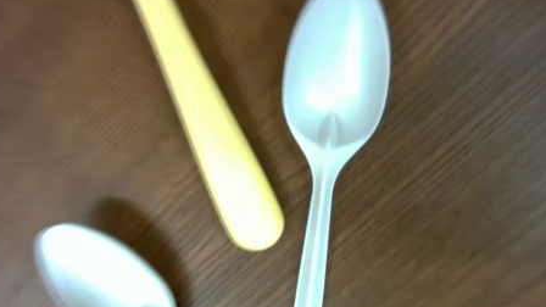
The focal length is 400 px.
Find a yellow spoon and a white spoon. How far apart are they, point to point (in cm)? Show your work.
Yellow spoon: at (233, 174), depth ~ 14.6 cm
White spoon: at (109, 289), depth ~ 15.3 cm
Gap in the image plane ~ 6.6 cm
Depth gap = 15.3 - 14.6 = 0.7 cm
Straight-line distance = sqrt(gap in the image plane**2 + depth gap**2) = sqrt(6.6**2 + 0.7**2) = 6.6 cm
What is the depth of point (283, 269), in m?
0.16
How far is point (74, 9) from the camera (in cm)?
14.8
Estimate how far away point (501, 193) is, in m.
0.15
